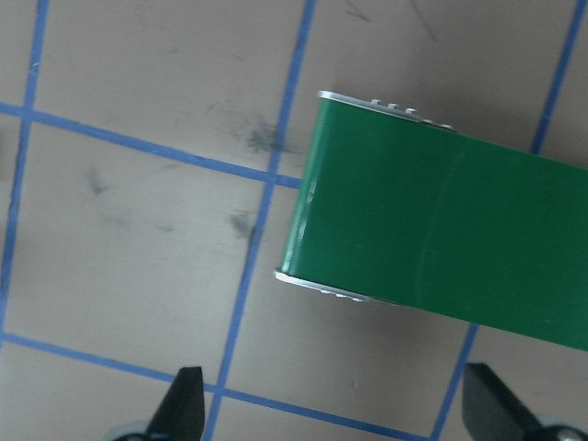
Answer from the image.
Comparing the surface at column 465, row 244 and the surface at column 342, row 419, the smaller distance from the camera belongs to the surface at column 465, row 244.
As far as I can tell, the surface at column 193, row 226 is 42.9 cm from the camera.
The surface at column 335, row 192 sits 35.3 cm from the camera.
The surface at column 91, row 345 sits 45.2 cm from the camera.
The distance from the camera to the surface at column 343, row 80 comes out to 40.3 cm.
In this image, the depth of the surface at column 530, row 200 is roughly 35.5 cm.
